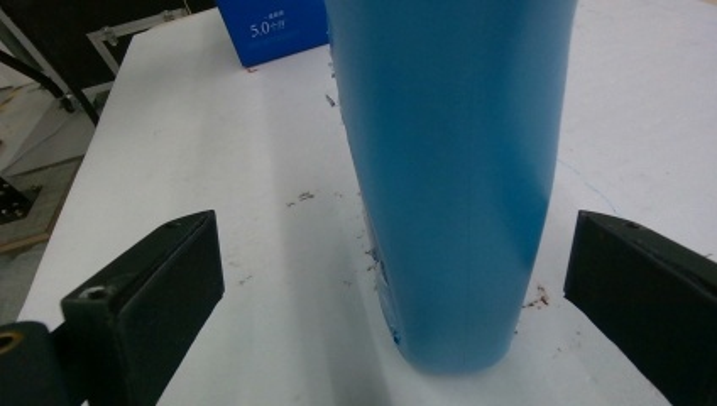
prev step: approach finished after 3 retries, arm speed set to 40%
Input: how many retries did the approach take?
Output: 3 retries
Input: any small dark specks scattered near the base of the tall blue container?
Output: Yes, there are some.
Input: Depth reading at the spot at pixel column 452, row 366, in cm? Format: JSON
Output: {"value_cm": 12.4}
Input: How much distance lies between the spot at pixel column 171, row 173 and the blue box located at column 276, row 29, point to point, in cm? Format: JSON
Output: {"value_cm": 16.6}
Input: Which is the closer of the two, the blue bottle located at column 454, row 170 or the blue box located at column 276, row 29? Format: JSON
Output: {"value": "blue bottle"}
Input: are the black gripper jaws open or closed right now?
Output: The jaws are open, with a gap on either side of the blue container.
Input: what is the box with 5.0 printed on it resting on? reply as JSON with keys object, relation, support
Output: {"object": "blue box", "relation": "on", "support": "white table"}
